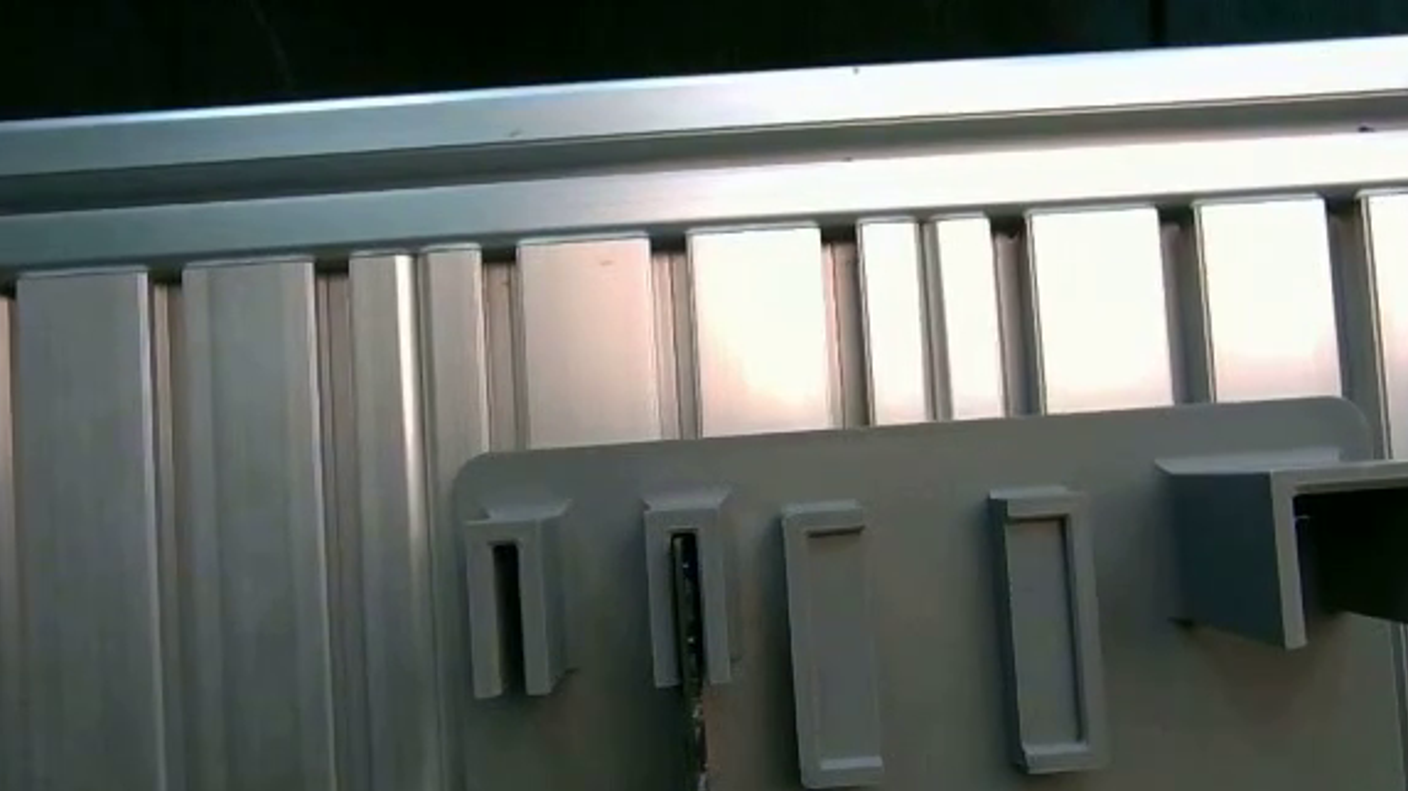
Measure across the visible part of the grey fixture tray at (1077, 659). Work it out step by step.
Physical size: about 20.8 cm
Edge pixels: (475, 702), (1401, 702)
Size in pixels = 1401 - 475 = 926 px
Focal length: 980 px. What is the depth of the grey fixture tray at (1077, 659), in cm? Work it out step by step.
Depth = focal length * physical size / size in pixels = 980 * 20.8 / 926 = 22.0 cm
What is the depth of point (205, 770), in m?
0.221
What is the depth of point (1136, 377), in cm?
22.5
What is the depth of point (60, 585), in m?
0.222
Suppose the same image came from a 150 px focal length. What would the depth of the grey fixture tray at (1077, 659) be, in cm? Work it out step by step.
Depth = focal length * physical size / size in pixels = 150 * 20.8 / 926 = 3.4 cm
